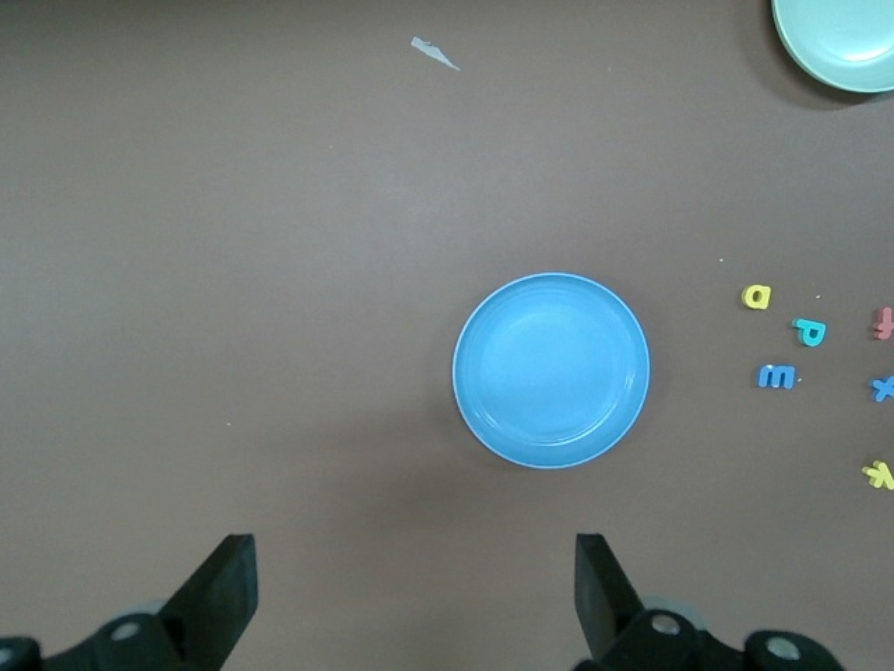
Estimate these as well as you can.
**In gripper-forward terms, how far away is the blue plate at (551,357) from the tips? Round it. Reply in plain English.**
Looking down the gripper's axis, the fingertips are behind the blue plate at (551,357) by 39 cm.

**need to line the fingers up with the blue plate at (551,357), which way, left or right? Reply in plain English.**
To grasp the blue plate at (551,357), the jaws have to slide right.

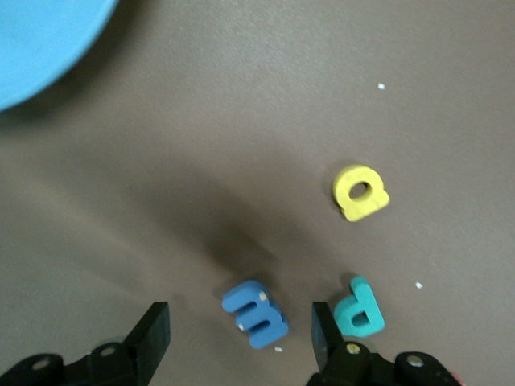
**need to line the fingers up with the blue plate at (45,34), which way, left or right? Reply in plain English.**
To grasp the blue plate, the jaws have to slide left.

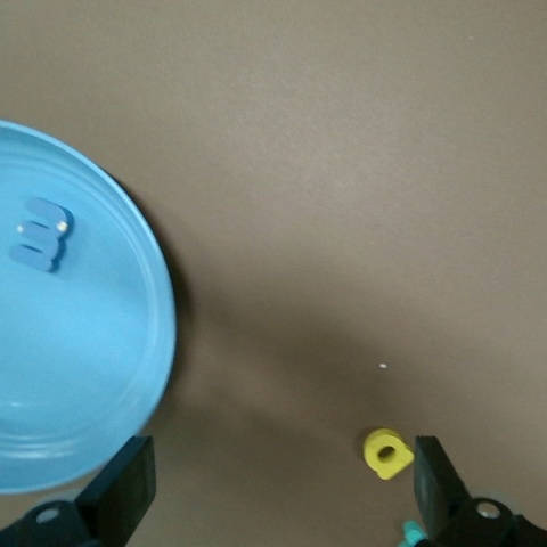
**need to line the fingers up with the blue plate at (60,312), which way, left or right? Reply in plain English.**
To grasp the blue plate, the jaws have to slide left.

